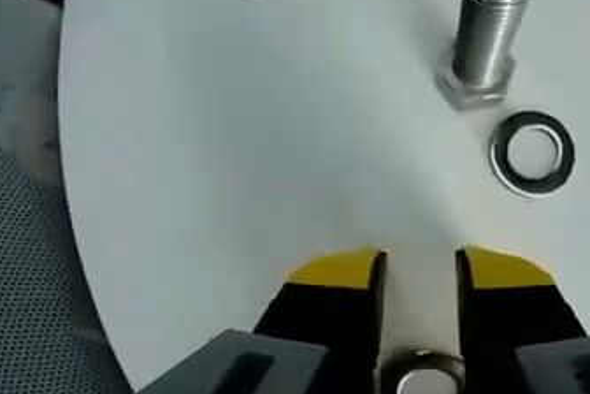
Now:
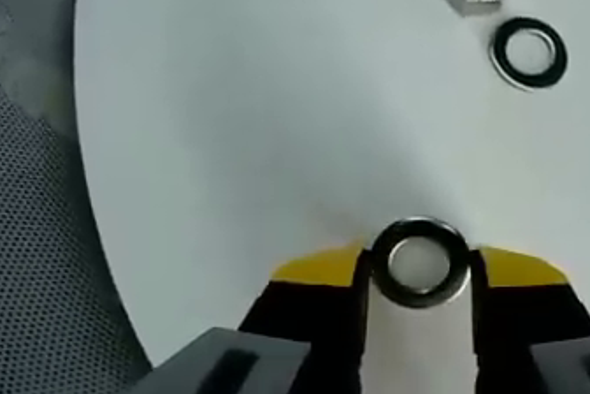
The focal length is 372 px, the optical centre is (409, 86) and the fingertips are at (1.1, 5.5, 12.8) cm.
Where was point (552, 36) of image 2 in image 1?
[557, 130]
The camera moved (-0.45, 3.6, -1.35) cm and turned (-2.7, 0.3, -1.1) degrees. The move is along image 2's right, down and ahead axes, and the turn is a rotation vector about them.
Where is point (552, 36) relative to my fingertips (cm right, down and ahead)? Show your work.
Same point in image 1: (557, 130)
Lens distortion: too large to triangulate
Estimated depth ≈ 16.1 cm
Right of the camera ≈ 6.5 cm
Down from the camera ≈ -2.3 cm
From the fingertips = (right, down, depth) - fingertips = (6.5, -2.3, 16.1) - (1.1, 5.5, 12.8) = (5.4, -7.8, 3.3) cm
Between the fingers? no
